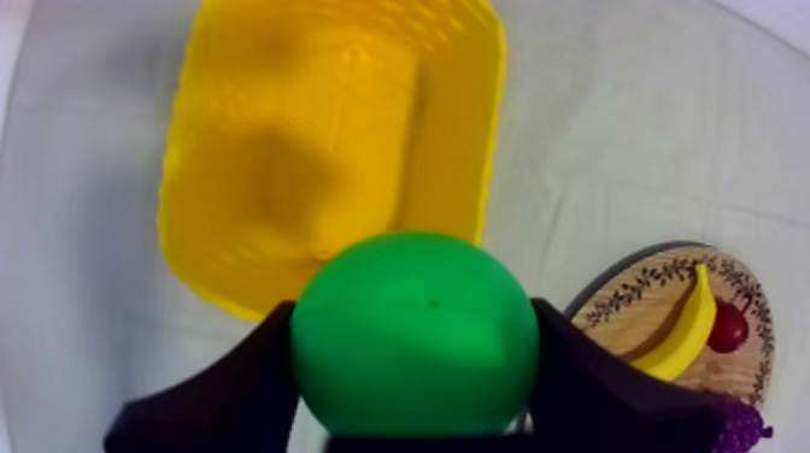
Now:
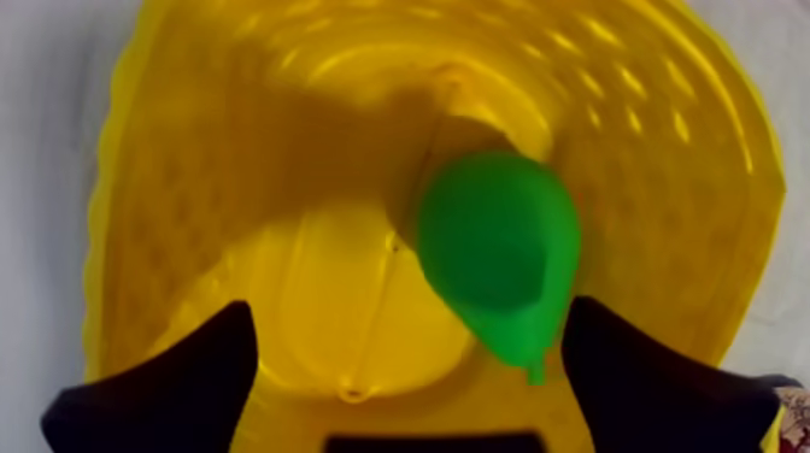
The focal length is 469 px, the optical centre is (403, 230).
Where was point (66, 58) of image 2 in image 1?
[143, 71]
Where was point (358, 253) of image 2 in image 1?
[315, 152]
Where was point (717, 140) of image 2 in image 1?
[468, 21]
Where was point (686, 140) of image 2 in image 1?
[461, 31]
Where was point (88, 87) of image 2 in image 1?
[157, 85]
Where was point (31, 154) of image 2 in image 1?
[120, 128]
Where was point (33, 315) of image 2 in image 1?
[111, 235]
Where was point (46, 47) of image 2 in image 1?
[129, 67]
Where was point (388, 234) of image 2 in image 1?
[330, 138]
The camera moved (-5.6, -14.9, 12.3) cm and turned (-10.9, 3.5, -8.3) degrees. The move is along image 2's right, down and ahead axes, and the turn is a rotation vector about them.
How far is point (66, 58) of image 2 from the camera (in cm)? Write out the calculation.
In image 1: (143, 71)
Lens distortion: too large to triangulate
Estimated depth ≈ 17.2 cm
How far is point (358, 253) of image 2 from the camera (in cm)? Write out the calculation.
In image 1: (315, 152)
Lens distortion: small
Without the rotation = (315, 152) rotated by (10.9, -3.5, 8.3) degrees = (299, 39)
Parallax in y = 39 - 253 = -214 px
Pixels from centre = 39 - 230 = -191 px
Depth = (focal length × move down - pixels from centre × move ahead) / parallax = (469 × (-14.9) - (-191) × 12.3) / (-214) = (-6988.1 - (-2349.3)) / (-214) = -4638.8 / (-214) = 21.7 cm
